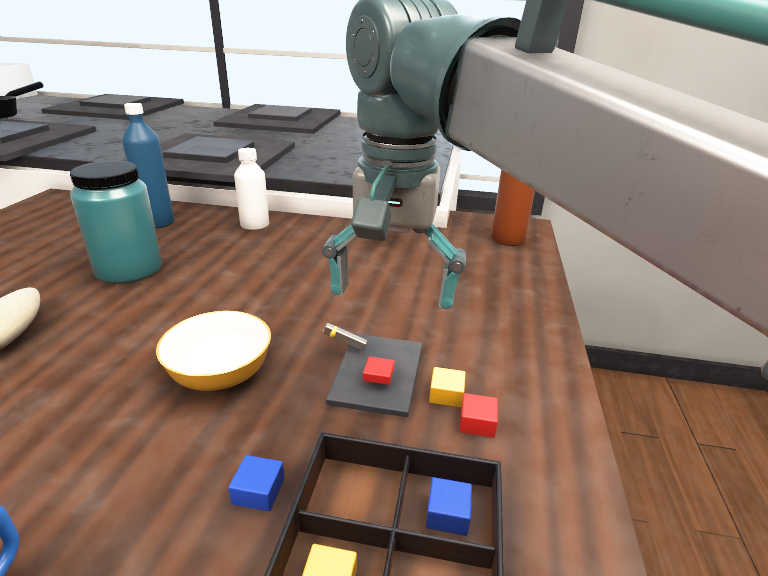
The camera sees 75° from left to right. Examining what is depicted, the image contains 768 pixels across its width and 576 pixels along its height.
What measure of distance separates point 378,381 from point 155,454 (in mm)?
255

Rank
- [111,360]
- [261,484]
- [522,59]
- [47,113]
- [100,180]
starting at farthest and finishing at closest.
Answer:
[47,113] > [100,180] > [111,360] > [261,484] > [522,59]

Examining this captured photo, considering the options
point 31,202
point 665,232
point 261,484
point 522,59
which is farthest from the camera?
point 31,202

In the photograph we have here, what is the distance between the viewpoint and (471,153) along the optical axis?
5.766 ft

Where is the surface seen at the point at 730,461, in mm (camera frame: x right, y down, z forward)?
(1197, 599, 1719)

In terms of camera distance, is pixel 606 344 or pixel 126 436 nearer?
pixel 126 436

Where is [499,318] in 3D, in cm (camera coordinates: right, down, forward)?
(18.0, 4.7, 77.4)

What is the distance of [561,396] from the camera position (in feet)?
2.045

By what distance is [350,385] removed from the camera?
61.4 centimetres

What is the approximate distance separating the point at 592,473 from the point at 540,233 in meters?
0.639

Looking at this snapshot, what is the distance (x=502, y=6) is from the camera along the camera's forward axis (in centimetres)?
152.5

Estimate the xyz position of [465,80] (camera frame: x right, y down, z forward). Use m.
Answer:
(0.049, -0.124, 0.298)

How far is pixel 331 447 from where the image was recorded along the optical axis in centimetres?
50.7

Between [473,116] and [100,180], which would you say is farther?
[100,180]

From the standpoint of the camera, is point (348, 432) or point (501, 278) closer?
point (348, 432)

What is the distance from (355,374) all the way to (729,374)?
2035mm

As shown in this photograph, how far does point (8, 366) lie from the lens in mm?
641

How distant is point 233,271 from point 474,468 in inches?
22.42

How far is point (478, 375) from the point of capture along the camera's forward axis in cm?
65.4

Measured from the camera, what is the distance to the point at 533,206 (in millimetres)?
1748

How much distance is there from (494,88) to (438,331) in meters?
0.491

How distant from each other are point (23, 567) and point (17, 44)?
2140mm

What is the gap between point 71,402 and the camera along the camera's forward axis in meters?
0.589
